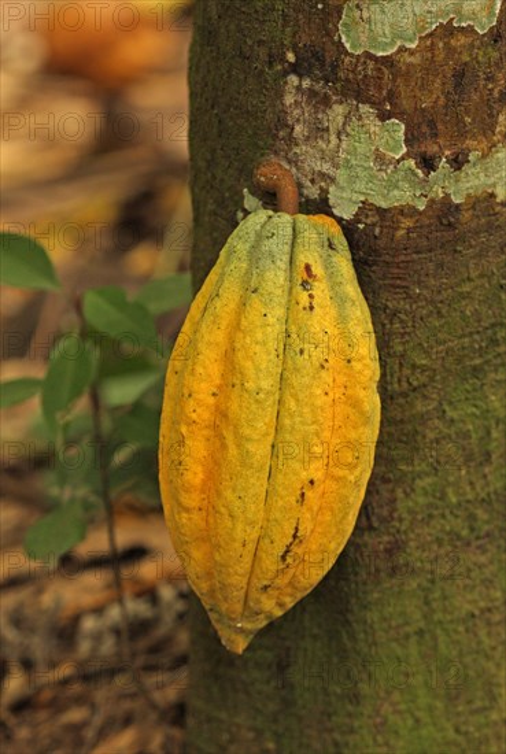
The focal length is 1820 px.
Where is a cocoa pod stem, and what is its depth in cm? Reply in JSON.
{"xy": [279, 185], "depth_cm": 71.4}
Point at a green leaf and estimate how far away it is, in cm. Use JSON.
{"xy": [67, 374], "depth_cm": 83.0}
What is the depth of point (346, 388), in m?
0.69
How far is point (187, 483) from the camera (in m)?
0.70
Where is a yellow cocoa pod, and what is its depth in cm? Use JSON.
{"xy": [270, 418], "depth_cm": 68.5}
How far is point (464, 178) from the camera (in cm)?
72.1
